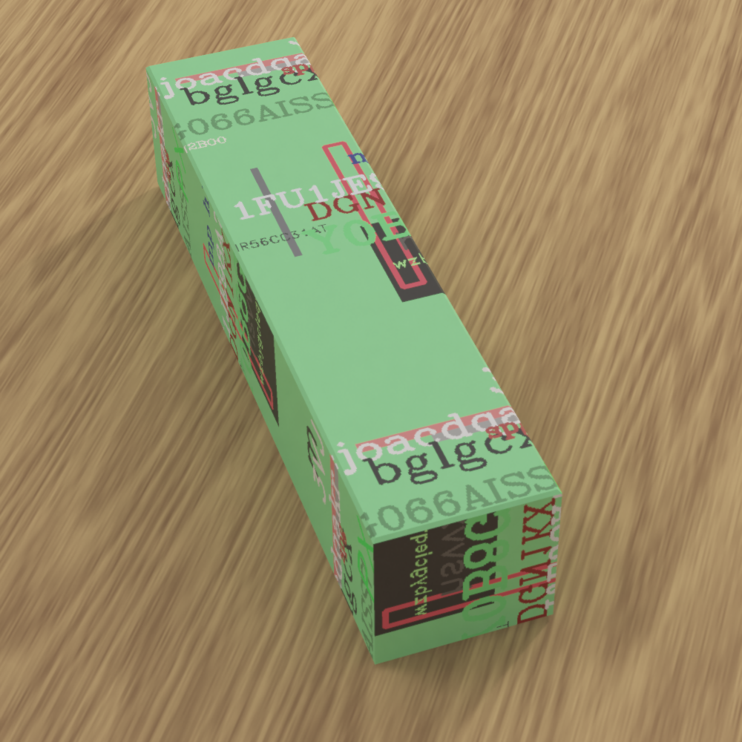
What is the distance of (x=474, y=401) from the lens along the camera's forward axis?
0.433 metres

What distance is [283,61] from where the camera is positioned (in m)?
0.529

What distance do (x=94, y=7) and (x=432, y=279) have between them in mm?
209

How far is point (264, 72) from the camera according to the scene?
525 mm

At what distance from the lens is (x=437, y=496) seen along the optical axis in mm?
412

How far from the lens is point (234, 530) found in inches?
18.09

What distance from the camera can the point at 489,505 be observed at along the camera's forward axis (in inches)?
16.14

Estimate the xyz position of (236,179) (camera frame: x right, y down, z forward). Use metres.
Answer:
(-0.033, -0.047, 0.492)

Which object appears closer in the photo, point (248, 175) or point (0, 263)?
point (248, 175)

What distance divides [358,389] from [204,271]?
95mm

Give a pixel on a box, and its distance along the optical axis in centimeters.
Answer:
[354, 355], 44.4 centimeters

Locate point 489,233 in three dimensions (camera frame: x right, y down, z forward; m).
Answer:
(0.032, -0.037, 0.538)

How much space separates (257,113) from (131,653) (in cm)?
15.1

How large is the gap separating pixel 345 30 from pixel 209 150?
0.411 feet

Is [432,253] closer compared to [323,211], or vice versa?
[323,211]

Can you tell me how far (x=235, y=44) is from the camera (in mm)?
606

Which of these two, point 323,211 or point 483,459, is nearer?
point 483,459

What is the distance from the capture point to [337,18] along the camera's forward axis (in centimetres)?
61.6
